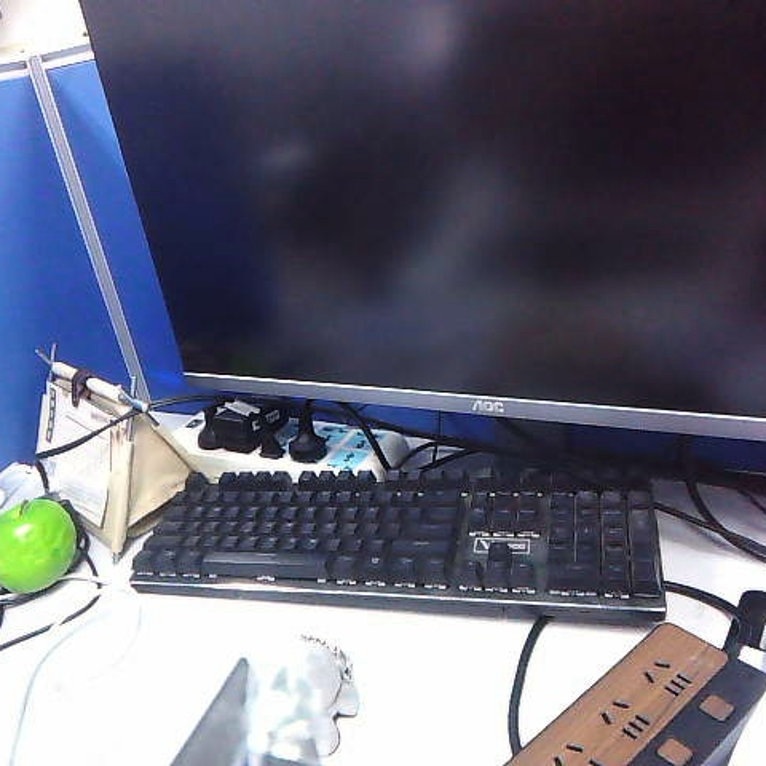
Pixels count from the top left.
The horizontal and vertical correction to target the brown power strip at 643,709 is 186 mm to the right and 295 mm down.
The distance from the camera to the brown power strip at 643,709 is 415 mm.
